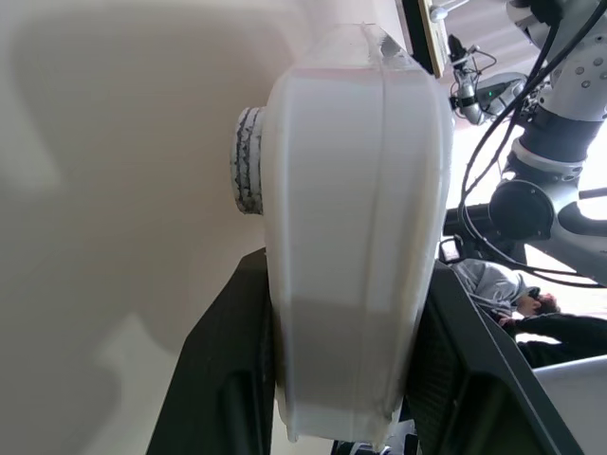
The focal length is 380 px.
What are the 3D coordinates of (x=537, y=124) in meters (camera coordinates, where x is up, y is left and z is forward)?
(0.091, -0.204, 0.323)

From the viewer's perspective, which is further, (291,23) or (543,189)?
(543,189)

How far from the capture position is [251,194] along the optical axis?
2.79 inches

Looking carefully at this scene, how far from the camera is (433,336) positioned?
0.200 feet

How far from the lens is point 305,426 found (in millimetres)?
80

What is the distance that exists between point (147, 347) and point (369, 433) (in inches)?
2.44

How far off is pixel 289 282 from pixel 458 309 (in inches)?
1.15

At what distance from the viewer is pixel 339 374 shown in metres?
0.071

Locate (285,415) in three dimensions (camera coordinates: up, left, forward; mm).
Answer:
(-41, 4, 81)

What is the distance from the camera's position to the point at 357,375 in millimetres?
70

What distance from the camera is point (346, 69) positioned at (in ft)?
0.205

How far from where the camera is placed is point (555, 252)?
35.4cm

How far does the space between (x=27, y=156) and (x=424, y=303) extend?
8.9 centimetres

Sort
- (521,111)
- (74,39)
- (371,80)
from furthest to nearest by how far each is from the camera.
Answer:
(521,111) → (74,39) → (371,80)

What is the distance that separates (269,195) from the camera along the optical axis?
0.062m

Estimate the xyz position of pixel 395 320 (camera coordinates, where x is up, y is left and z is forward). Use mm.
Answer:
(-16, -16, 64)

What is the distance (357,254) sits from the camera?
61 mm

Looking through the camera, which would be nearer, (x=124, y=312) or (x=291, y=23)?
(x=124, y=312)

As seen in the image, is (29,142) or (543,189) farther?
(543,189)

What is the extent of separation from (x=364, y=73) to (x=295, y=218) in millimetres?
27

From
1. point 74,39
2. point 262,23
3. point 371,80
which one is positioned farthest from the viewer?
point 262,23

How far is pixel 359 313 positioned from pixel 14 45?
3.59 inches

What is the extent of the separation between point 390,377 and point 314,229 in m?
0.033
